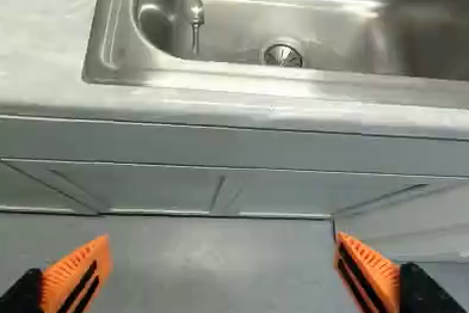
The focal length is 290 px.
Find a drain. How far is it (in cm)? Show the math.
Pixel: (278, 55)
Edge pixels: (263, 53), (301, 56)
Apparent size = √((301 - 263)² + (56 - 53)²) = 38 px
Actual size ≈ 8.3 cm
Distance from the camera = focal length · actual size / apparent size = 290 · 8.3 / 38 = 63.3 cm
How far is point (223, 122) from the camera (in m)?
0.35
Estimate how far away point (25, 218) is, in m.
1.04
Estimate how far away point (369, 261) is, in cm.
14.5
